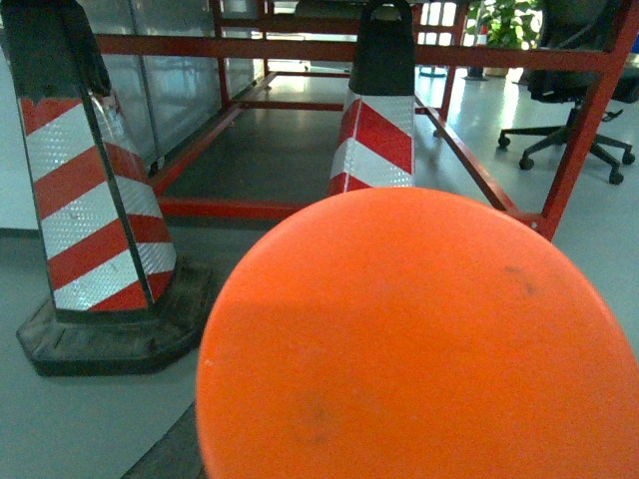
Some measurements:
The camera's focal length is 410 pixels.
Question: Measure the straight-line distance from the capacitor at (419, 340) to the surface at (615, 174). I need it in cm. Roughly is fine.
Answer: 212

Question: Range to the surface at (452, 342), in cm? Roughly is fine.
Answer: 7

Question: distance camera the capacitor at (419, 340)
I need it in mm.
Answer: 69

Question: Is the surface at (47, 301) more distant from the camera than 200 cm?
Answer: No

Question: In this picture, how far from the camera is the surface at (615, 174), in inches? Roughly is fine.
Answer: 69

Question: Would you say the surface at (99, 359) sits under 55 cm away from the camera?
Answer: No

